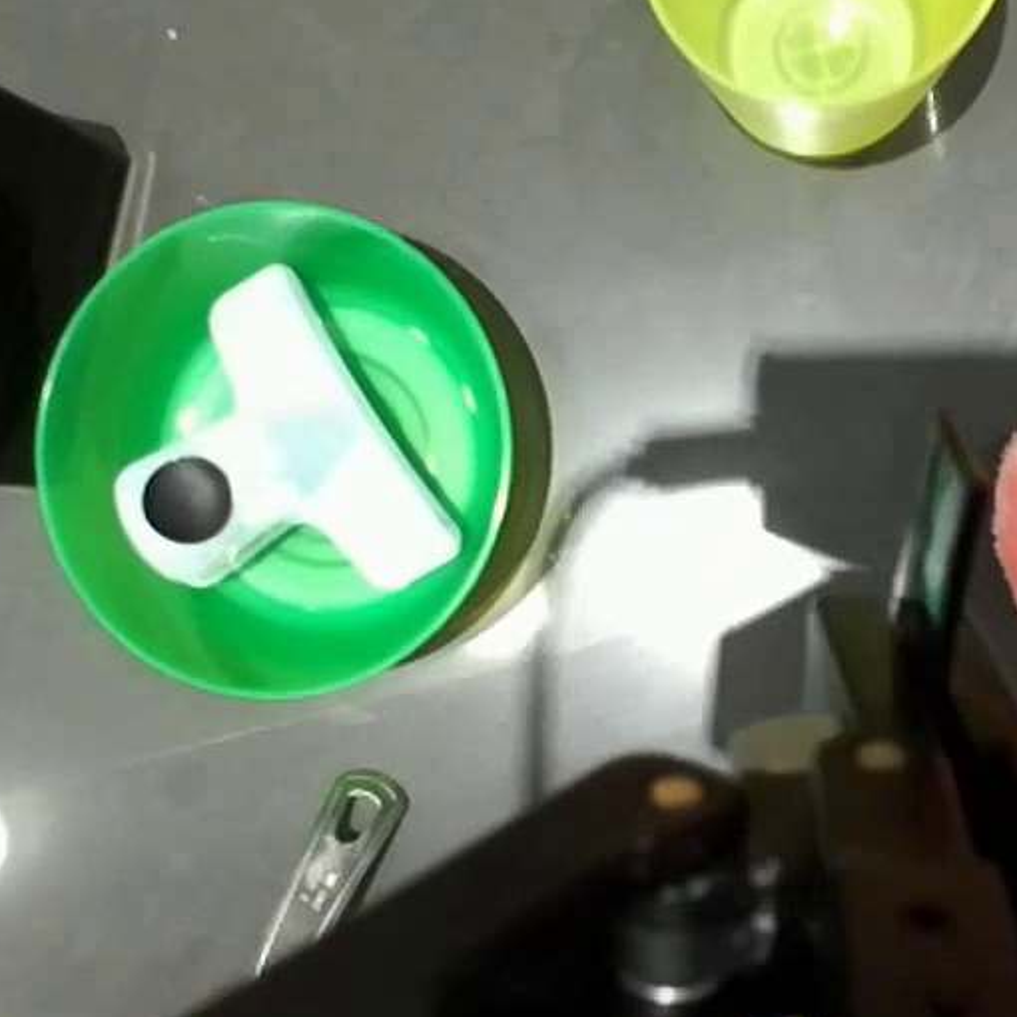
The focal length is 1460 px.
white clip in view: Yes
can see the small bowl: Yes
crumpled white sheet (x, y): Not in frame
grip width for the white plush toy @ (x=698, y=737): Not in this picture
